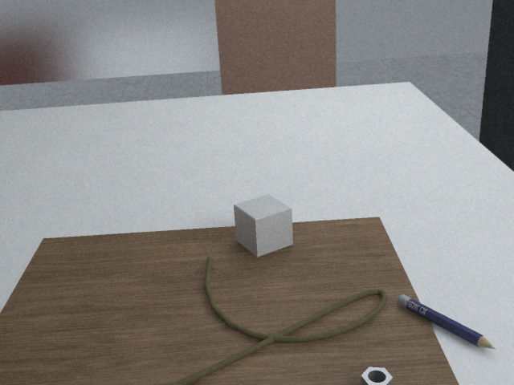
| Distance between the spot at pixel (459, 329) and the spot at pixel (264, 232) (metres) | 0.21 |
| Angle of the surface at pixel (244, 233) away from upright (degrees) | 0 |
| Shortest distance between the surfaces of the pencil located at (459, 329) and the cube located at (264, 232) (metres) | 0.14 |
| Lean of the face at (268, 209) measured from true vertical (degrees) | 89 |
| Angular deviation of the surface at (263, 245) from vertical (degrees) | 0 |
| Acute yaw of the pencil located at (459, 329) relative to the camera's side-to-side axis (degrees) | 51 |
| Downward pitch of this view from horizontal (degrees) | 25 |
